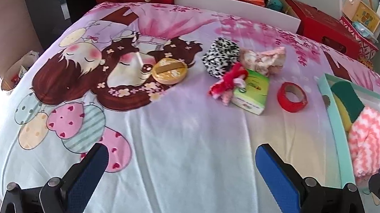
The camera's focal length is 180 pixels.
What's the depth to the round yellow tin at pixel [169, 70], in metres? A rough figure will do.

About 0.25 metres

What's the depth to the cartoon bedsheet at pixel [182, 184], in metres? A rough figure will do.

About 0.17 metres

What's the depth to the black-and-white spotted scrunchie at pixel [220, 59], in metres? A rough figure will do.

About 0.23 metres

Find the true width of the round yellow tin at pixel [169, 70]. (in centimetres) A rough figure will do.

About 5 centimetres

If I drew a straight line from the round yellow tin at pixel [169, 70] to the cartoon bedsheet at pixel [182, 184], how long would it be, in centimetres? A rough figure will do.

About 16 centimetres

